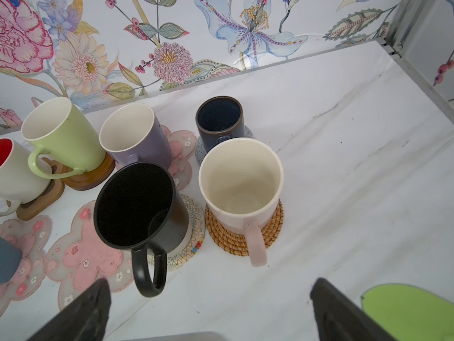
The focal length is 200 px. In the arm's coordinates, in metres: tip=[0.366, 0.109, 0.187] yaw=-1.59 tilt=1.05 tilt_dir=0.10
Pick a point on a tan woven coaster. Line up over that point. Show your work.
Tan woven coaster: at (229, 241)
Going straight down, the gripper lands at: (238, 304)
Offset right in the image ≈ -0.006 m
Offset up in the image ≈ 0.067 m
Image right, in the arm's axes = (cos(yaw), sin(yaw)) = (cos(-1.59), sin(-1.59)) = (-0.019, -1.000)
Image up, in the arm's axes = (-sin(yaw), cos(yaw)) = (1.000, -0.019)
Move = offset right · image right + offset up · image up = -0.006 · (-0.019, -1.000) + 0.067 · (1.000, -0.019) = (0.067, 0.005) m
New position = tip + move = (0.366, 0.109) + (0.067, 0.005) = (0.433, 0.114) m
Length of the move = √(0.067² + 0.005²) = 0.067 m
Lined up already (within 0.02 m)? 0.067 ≥ 0.02, so no
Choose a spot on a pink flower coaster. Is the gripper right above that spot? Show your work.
Pink flower coaster: at (182, 139)
Going straight down, the gripper lands at: (238, 304)
Offset right in the image ≈ -0.081 m
Offset up in the image ≈ 0.245 m
Image right, in the arm's axes = (cos(yaw), sin(yaw)) = (cos(-1.59), sin(-1.59)) = (-0.019, -1.000)
Image up, in the arm's axes = (-sin(yaw), cos(yaw)) = (1.000, -0.019)
Move = offset right · image right + offset up · image up = -0.081 · (-0.019, -1.000) + 0.245 · (1.000, -0.019) = (0.247, 0.076) m
New position = tip + move = (0.366, 0.109) + (0.247, 0.076) = (0.613, 0.185) m
Length of the move = √(0.247² + 0.076²) = 0.258 m
Lined up (within 0.02 m)? 0.258 ≥ 0.02, so no
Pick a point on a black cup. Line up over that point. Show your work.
Black cup: at (140, 206)
Going straight down, the gripper lands at: (238, 304)
Offset right in the image ≈ -0.118 m
Offset up in the image ≈ 0.105 m
Image right, in the arm's axes = (cos(yaw), sin(yaw)) = (cos(-1.59), sin(-1.59)) = (-0.019, -1.000)
Image up, in the arm's axes = (-sin(yaw), cos(yaw)) = (1.000, -0.019)
Move = offset right · image right + offset up · image up = -0.118 · (-0.019, -1.000) + 0.105 · (1.000, -0.019) = (0.107, 0.116) m
New position = tip + move = (0.366, 0.109) + (0.107, 0.116) = (0.473, 0.225) m
Length of the move = √(0.107² + 0.116²) = 0.158 m
Lined up already (within 0.02 m)? 0.158 ≥ 0.02, so no
